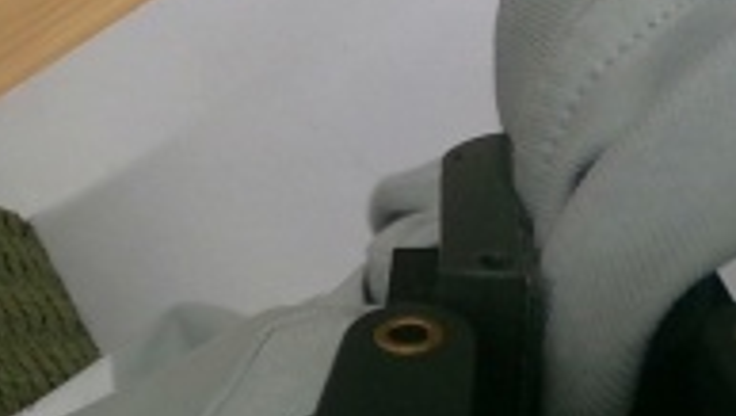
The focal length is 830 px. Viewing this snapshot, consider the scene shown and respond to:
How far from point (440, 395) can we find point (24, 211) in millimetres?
355

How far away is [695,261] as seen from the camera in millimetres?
78

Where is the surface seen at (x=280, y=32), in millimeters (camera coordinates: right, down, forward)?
(-39, -80, 380)

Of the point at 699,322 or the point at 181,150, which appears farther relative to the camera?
the point at 181,150

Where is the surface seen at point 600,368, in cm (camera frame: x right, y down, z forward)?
(2.3, 1.5, 7.9)

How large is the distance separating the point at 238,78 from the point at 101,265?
3.98 inches

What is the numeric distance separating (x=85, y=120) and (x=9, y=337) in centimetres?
11.5

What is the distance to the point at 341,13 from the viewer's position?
377 mm

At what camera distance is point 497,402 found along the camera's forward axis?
8.1 centimetres

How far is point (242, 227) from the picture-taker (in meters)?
0.367

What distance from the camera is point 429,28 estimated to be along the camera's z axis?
0.369 meters

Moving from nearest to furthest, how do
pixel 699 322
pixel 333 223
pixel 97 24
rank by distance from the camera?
1. pixel 699 322
2. pixel 333 223
3. pixel 97 24

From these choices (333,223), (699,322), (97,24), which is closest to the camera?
(699,322)

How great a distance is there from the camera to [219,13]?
387 millimetres

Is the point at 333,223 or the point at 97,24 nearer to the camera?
the point at 333,223

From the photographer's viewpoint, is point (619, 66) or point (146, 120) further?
point (146, 120)

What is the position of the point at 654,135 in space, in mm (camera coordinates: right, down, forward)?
(28, -7, 79)

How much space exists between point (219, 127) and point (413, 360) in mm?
318

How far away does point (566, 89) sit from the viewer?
0.290 feet

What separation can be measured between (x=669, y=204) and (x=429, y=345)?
27 millimetres

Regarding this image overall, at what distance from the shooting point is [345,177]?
364 mm

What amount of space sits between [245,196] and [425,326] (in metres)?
0.299

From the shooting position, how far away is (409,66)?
0.368 metres
